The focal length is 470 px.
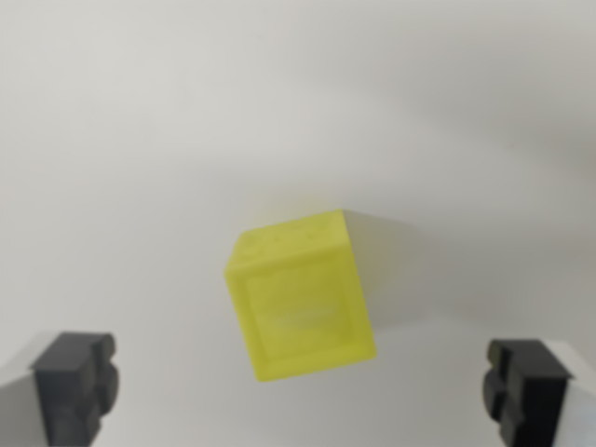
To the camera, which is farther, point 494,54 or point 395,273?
point 395,273

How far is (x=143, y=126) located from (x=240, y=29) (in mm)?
64

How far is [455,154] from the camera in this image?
8.96 inches

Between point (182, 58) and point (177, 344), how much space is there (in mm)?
146

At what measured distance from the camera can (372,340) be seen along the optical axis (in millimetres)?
196

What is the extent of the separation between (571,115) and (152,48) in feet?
0.65

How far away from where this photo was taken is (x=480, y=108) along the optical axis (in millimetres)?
222

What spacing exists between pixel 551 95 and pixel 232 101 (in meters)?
0.15

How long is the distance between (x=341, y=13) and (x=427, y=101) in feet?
0.18

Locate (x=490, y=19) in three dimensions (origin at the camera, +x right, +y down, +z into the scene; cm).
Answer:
(8.3, -9.2, 21.2)

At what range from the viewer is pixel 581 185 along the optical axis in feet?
0.76

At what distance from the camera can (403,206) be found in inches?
9.23

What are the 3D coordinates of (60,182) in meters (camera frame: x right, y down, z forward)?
(-0.120, -0.021, 0.233)

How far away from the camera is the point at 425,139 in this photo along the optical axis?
0.23 m

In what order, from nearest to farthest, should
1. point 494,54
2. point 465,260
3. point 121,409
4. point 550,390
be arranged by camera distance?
1. point 550,390
2. point 494,54
3. point 465,260
4. point 121,409

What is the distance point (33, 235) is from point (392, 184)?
0.18 meters

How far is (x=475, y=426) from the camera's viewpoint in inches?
10.47

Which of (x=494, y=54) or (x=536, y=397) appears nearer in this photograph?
(x=536, y=397)

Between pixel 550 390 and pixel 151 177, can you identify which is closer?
pixel 550 390

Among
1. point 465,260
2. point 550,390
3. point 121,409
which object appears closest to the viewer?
point 550,390

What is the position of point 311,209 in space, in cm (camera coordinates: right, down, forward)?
(0.3, -0.8, 23.5)

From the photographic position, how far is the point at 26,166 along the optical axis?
0.23m

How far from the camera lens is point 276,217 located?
0.24 metres
